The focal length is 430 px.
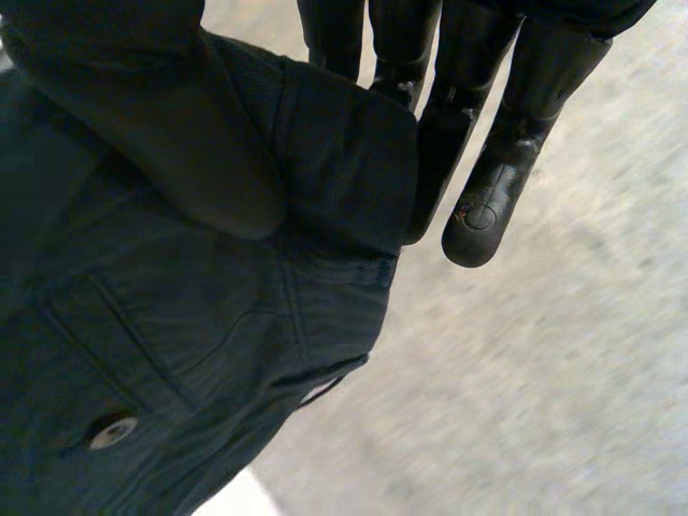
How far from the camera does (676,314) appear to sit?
52.7 centimetres

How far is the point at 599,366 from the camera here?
53.7 cm

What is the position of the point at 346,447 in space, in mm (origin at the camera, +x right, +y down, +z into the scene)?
(9, 265, 578)

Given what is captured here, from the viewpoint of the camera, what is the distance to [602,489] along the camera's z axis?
20.52 inches

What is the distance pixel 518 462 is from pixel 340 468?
0.767 ft

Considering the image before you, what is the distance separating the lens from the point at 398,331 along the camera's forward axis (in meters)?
0.584

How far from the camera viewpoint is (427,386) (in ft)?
1.870

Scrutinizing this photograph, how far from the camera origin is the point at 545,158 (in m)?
0.576

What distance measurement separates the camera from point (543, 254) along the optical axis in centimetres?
56.4

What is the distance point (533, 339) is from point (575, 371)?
2.52 inches

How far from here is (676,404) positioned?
1.696 ft

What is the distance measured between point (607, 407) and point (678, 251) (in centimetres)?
21.9

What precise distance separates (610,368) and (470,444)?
0.203 m

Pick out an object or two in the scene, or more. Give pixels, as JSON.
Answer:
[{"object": "shorts", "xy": [162, 356]}]

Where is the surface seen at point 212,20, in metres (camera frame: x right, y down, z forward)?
(-0.209, -0.382, 0.687)
